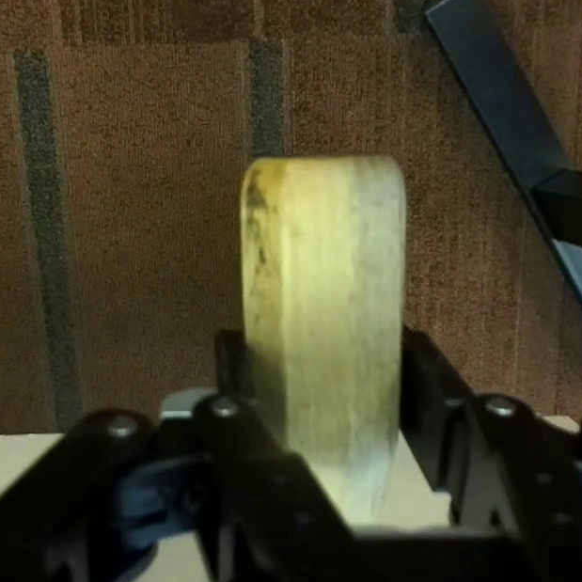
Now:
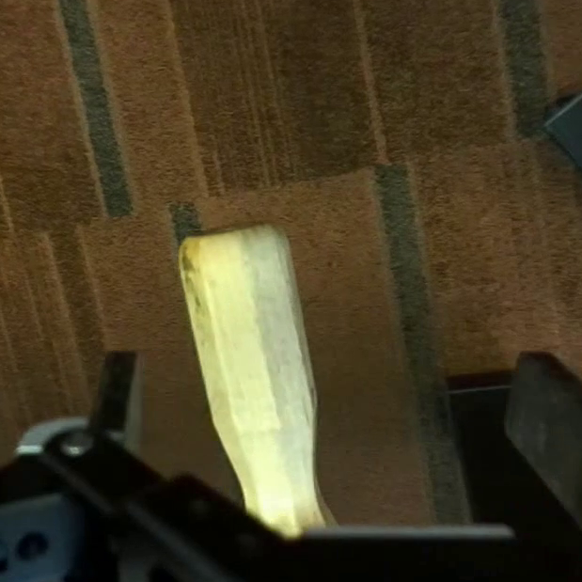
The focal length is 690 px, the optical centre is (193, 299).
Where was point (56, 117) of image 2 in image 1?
out of view
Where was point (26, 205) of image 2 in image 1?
out of view
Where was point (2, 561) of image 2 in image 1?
on the gripper
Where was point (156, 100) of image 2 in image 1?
out of view
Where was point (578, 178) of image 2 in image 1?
[442, 83]
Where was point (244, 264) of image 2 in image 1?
moved
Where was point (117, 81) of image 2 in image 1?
out of view
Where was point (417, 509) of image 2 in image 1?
hidden
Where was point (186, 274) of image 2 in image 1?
moved
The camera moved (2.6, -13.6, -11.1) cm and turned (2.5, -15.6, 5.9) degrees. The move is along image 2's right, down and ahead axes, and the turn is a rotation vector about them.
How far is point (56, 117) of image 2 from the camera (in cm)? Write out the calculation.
In image 1: out of view, so can't triangulate
Depth ≈ 111.4 cm
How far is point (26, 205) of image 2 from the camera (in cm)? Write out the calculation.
In image 1: out of view, so can't triangulate
Depth ≈ 116.5 cm
